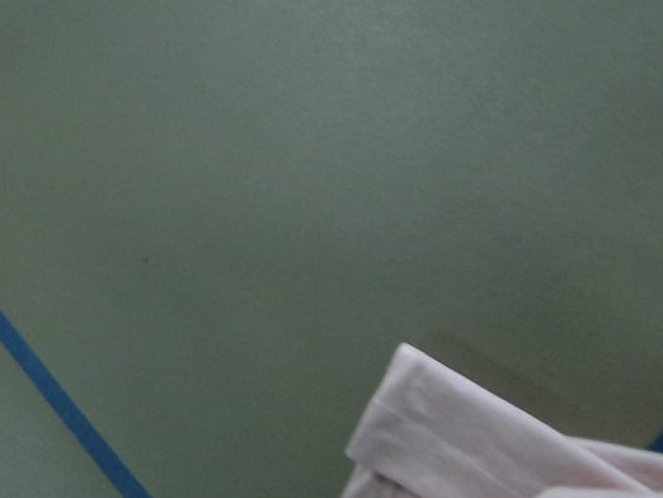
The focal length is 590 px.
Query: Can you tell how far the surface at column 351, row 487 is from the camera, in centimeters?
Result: 20.7 cm
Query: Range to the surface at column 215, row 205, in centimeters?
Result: 24.1 cm
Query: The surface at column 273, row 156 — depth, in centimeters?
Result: 23.4 cm
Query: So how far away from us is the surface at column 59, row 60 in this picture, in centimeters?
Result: 28.1 cm
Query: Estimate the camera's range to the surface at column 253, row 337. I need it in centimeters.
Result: 22.8 cm
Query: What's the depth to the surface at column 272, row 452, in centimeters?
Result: 21.9 cm
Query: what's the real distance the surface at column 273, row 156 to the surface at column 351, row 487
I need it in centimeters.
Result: 12.7 cm
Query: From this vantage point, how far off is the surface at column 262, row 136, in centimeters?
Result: 23.7 cm
